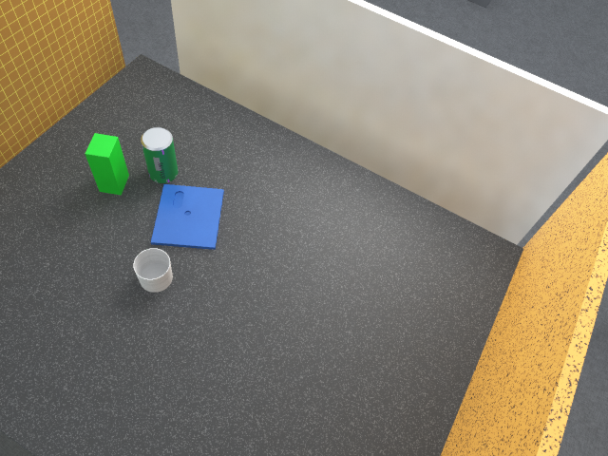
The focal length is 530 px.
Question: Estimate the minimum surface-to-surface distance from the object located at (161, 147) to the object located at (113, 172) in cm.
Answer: 4.4 centimeters

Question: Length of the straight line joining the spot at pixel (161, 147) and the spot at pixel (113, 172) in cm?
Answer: 11.5 centimeters

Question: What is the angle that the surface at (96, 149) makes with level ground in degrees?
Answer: 1 degree

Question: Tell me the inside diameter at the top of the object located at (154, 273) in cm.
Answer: 6.8 centimeters

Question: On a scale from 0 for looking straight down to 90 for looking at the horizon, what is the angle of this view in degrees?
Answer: 33 degrees

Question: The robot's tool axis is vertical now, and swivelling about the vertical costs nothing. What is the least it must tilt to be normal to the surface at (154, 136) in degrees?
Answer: 0 degrees

